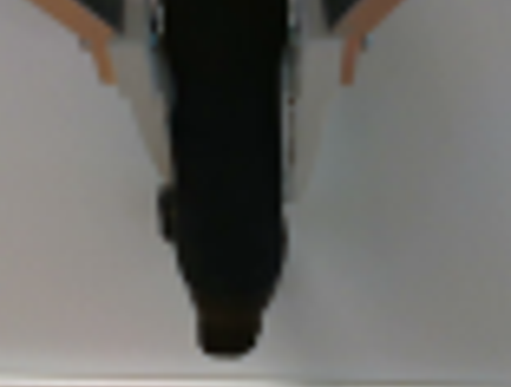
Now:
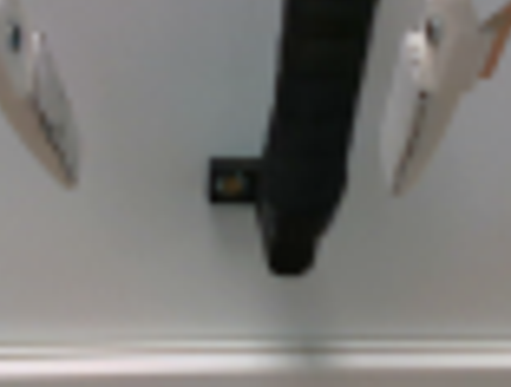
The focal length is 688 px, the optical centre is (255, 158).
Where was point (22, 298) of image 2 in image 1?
out of view
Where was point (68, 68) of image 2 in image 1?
out of view
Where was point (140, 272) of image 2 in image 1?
out of view
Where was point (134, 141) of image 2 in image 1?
out of view
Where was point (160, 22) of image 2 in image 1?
out of view
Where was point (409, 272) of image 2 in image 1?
[7, 299]
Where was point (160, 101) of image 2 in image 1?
out of view
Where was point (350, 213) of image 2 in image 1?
out of view
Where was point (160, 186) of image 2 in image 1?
out of view
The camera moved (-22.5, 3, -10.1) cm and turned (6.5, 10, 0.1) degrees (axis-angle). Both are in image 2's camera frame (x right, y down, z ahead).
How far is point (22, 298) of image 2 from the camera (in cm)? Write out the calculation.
Match in image 1: out of view, so can't triangulate
Depth ≈ 33.3 cm
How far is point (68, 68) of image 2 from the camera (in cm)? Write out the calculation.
Match in image 1: out of view, so can't triangulate
Depth ≈ 28.6 cm
